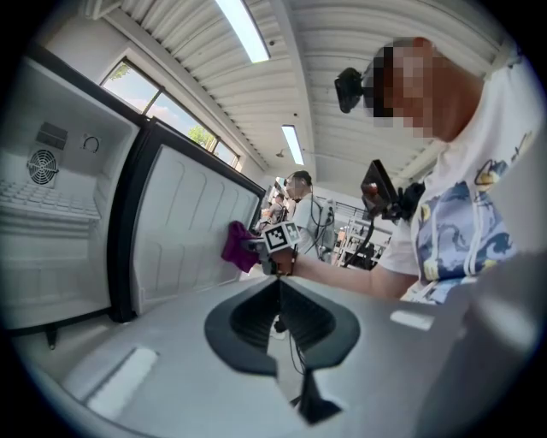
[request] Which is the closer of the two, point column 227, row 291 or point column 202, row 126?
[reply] point column 227, row 291
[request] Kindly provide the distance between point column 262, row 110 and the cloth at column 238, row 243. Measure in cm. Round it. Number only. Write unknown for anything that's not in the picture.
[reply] 247
